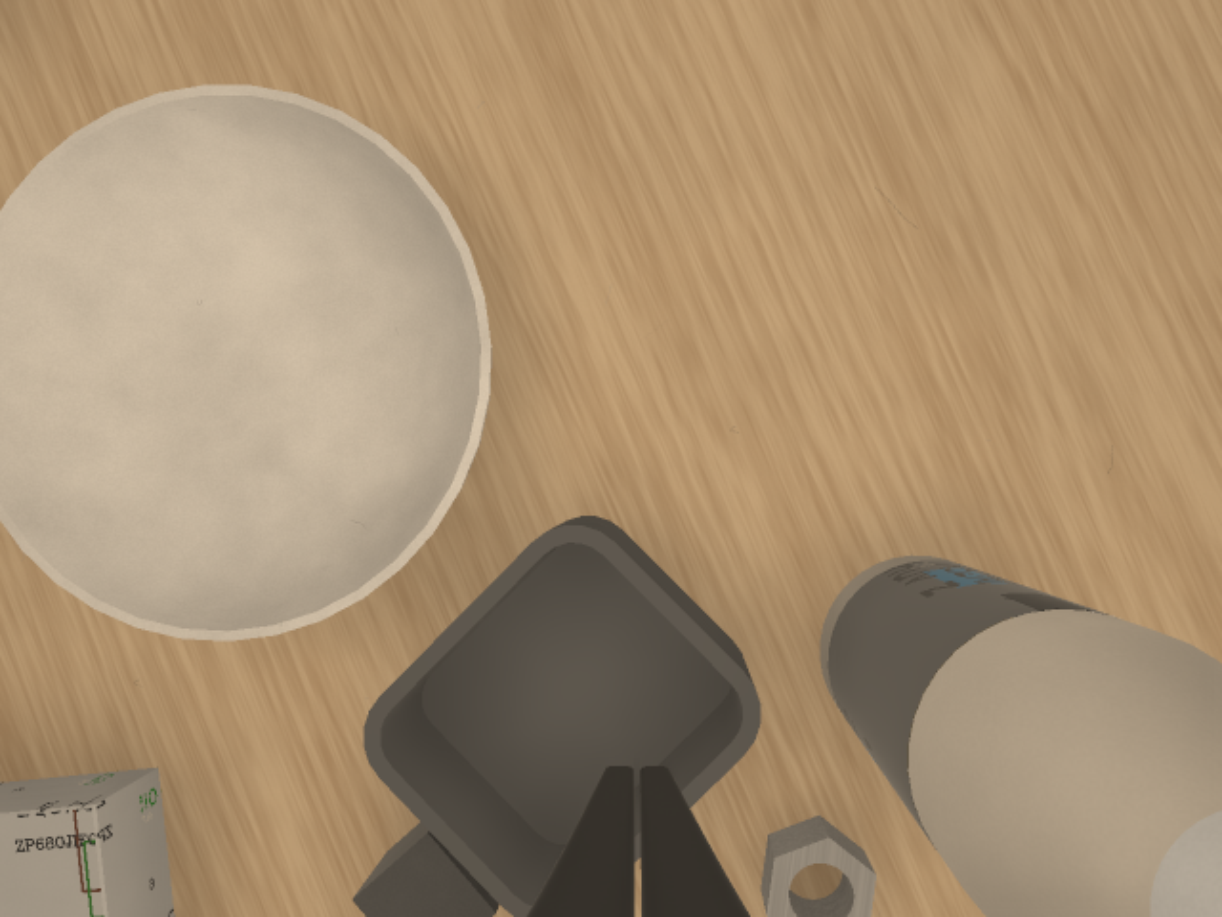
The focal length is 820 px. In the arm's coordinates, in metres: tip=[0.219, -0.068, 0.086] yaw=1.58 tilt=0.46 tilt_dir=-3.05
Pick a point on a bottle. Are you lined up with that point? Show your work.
Bottle: at (1035, 740)
Where the gripper would land: (654, 615)
Gap right in the image ≈ 0.069 m
Gap up in the image ≈ 0.003 m
Image right, in the arm's axes = (cos(yaw), sin(yaw)) = (cos(1.58), sin(1.58)) = (-0.009, 1.000)
Image up, in the arm's axes = (-sin(yaw), cos(yaw)) = (-1.000, -0.009)
Move = gap right · image right + gap up · image up = 0.069 · (-0.009, 1.000) + 0.003 · (-1.000, -0.009) = (-0.004, 0.069) m
Target = tip + move = (0.219, -0.068) + (-0.004, 0.069) = (0.215, 0.001) m
Distance to move = √((-0.004)² + 0.069²) = 0.069 m
Lined up (within 0.02 m)? 0.069 ≥ 0.02, so no
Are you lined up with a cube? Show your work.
Cube: at (422, 883)
Where the gripper would land: (654, 615)
Gap right in the image ≈ -0.071 m
Gap up in the image ≈ -0.076 m
Image right, in the arm's axes = (cos(yaw), sin(yaw)) = (cos(1.58), sin(1.58)) = (-0.009, 1.000)
Image up, in the arm's axes = (-sin(yaw), cos(yaw)) = (-1.000, -0.009)
Move = gap right · image right + gap up · image up = -0.071 · (-0.009, 1.000) + (-0.076) · (-1.000, -0.009) = (0.077, -0.070) m
Target = tip + move = (0.219, -0.068) + (0.077, -0.070) = (0.296, -0.138) m
Distance to move = √(0.077² + (-0.070)²) = 0.104 m
Lined up (within 0.02 m)? 0.104 ≥ 0.02, so no
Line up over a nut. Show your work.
Nut: at (808, 849)
Where the gripper would land: (654, 615)
Gap right in the image ≈ 0.048 m
Gap up in the image ≈ -0.070 m
Image right, in the arm's axes = (cos(yaw), sin(yaw)) = (cos(1.58), sin(1.58)) = (-0.009, 1.000)
Image up, in the arm's axes = (-sin(yaw), cos(yaw)) = (-1.000, -0.009)
Move = gap right · image right + gap up · image up = 0.048 · (-0.009, 1.000) + (-0.070) · (-1.000, -0.009) = (0.070, 0.049) m
Target = tip + move = (0.219, -0.068) + (0.070, 0.049) = (0.289, -0.019) m
Distance to move = √(0.070² + 0.049²) = 0.085 m
Lined up before the move (within 0.02 m)? 0.085 ≥ 0.02, so no
